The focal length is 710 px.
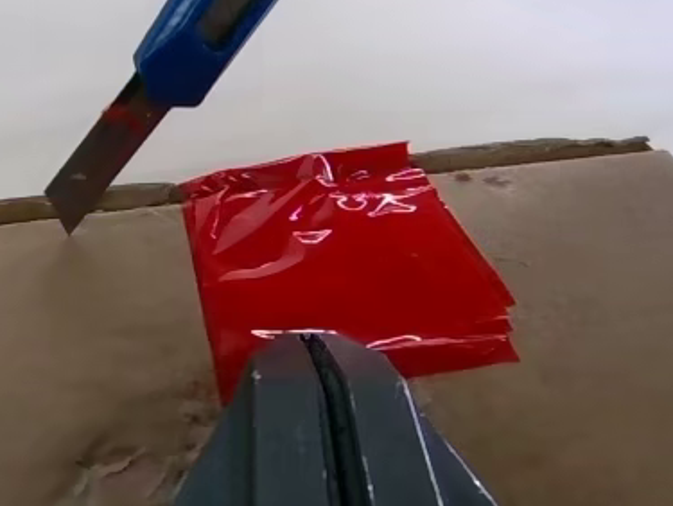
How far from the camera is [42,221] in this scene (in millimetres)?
131

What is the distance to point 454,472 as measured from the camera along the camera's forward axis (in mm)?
67

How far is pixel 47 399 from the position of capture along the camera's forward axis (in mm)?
100

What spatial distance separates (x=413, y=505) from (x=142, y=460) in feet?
0.155

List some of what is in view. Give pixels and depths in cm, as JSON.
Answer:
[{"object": "red tape", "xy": [349, 255], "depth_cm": 12.7}]

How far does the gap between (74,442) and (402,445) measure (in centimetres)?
5.2

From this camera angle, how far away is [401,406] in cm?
7.3

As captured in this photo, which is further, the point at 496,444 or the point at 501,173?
the point at 501,173

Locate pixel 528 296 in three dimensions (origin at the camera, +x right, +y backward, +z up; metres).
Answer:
(0.033, -0.127, -0.008)

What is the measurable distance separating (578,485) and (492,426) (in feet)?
0.047

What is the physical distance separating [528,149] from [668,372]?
2.33 inches

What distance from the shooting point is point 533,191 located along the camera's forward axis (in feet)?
0.486

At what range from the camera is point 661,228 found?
146 millimetres

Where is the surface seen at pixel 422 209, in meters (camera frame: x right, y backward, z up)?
(0.016, -0.139, 0.008)

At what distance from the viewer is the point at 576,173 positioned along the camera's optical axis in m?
0.154

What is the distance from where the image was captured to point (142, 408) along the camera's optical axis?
0.329ft

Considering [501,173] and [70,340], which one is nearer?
[70,340]
